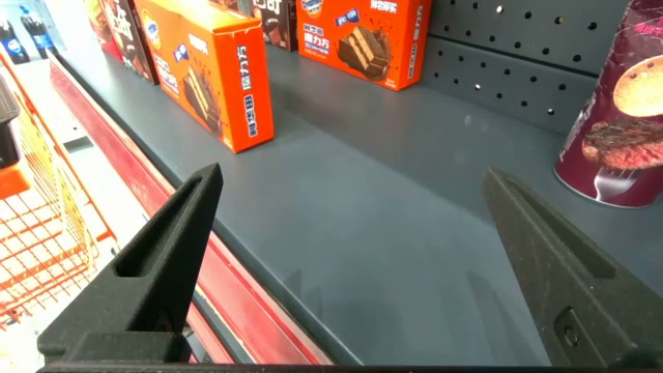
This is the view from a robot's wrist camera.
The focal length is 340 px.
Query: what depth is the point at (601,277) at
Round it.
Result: 8 cm
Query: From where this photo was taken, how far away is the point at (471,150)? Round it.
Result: 33 cm
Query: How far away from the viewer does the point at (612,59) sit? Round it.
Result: 24 cm
